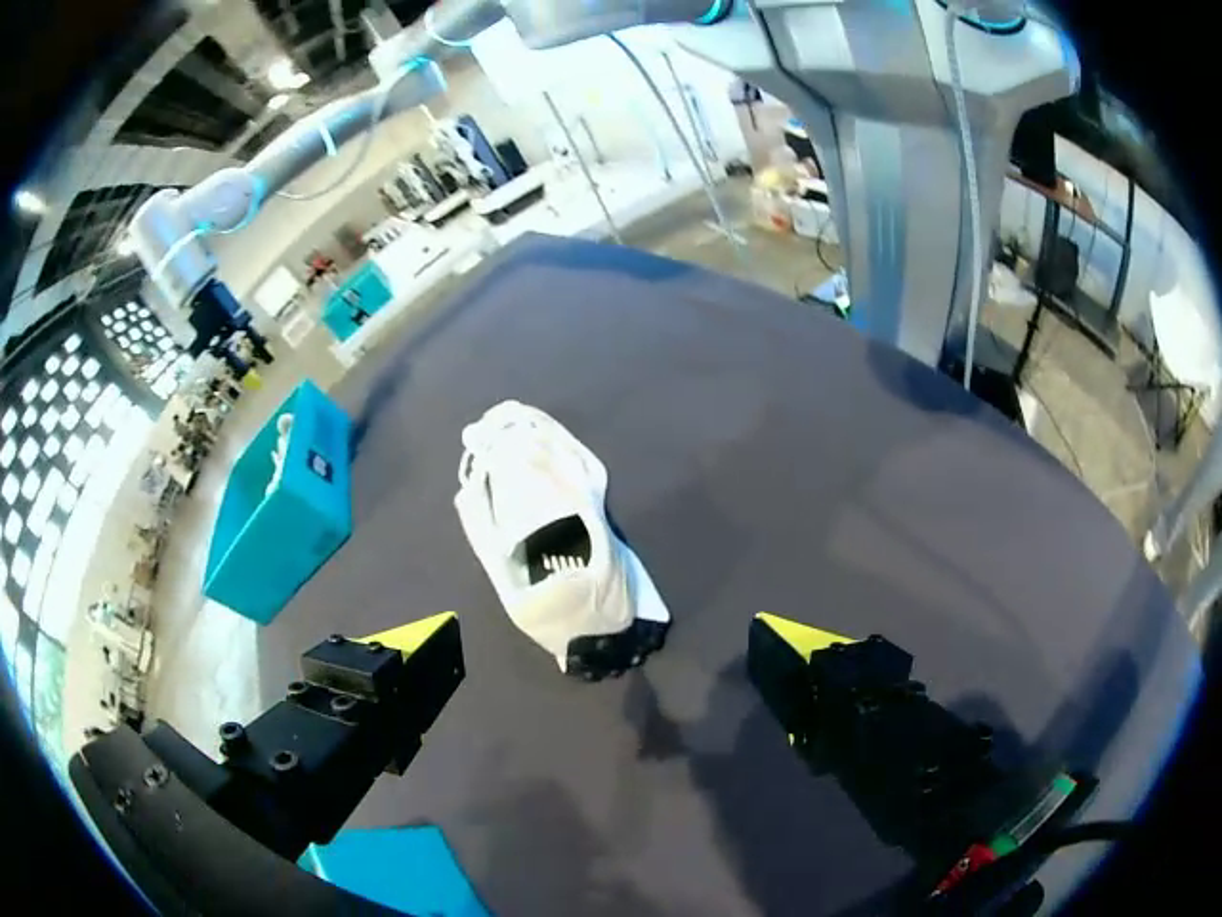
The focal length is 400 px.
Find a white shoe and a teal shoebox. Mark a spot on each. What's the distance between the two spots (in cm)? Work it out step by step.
White shoe: at (569, 583), depth ≈ 20.7 cm
Teal shoebox: at (371, 285), depth ≈ 125.8 cm
Difference across the image ≈ 117.7 cm
Depth difference = 125.8 - 20.7 = 105.1 cm
Straight-line distance = sqrt(difference across the image^2 + depth difference^2) = sqrt(117.7^2 + 105.1^2) = 157.8 cm
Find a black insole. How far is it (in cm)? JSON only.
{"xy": [562, 539], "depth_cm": 29.1}
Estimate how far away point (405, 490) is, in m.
0.499
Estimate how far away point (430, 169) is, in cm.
396.2
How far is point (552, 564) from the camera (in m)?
0.286
